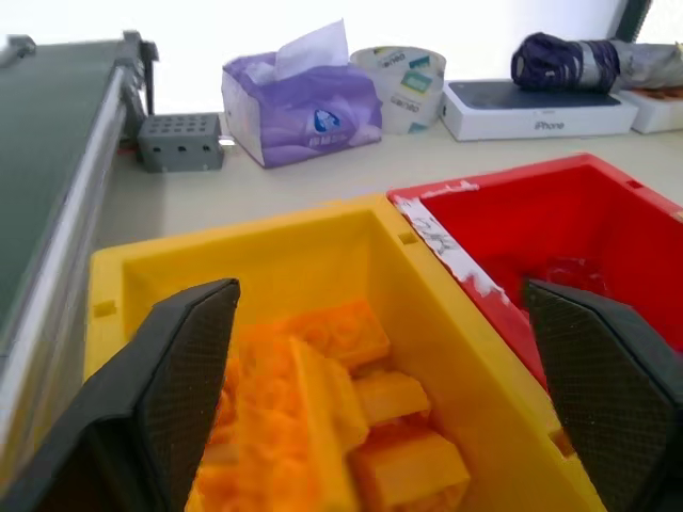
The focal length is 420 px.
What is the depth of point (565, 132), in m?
0.43
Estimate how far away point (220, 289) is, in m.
0.09
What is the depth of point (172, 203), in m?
0.33
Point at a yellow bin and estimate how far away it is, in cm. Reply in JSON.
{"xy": [337, 255], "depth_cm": 19.2}
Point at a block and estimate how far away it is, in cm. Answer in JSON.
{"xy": [390, 395], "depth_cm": 16.8}
